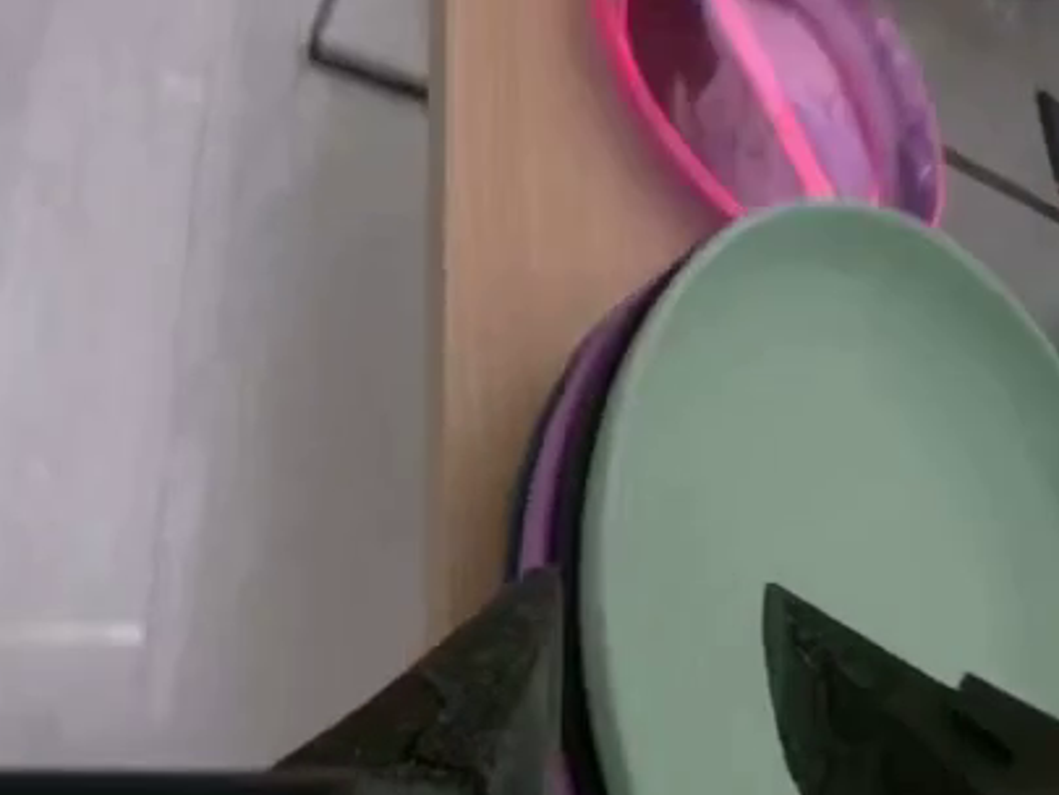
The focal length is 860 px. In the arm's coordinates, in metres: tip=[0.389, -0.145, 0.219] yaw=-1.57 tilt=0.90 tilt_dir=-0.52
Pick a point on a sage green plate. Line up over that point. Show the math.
Sage green plate: pixel (853, 451)
Where the gripper would land: (580, 618)
Error right in the image ~ 0.100 m
Error up in the image ~ 0.057 m
Image right, in the arm's axes = (cos(yaw), sin(yaw)) = (cos(-1.57), sin(-1.57)) = (0.001, -1.000)
Image up, in the arm's axes = (-sin(yaw), cos(yaw)) = (1.000, 0.001)
Move = error right * image right + error up * image up = 0.100 * (0.001, -1.000) + 0.057 * (1.000, 0.001) = (0.057, -0.100) m
Target = tip + move = (0.389, -0.145) + (0.057, -0.100) = (0.446, -0.245) m
Distance to move = sqrt(0.057**2 + (-0.100)**2) = 0.115 m
Lined up to begin with (within 0.02 m)? 0.115 >= 0.02, so no
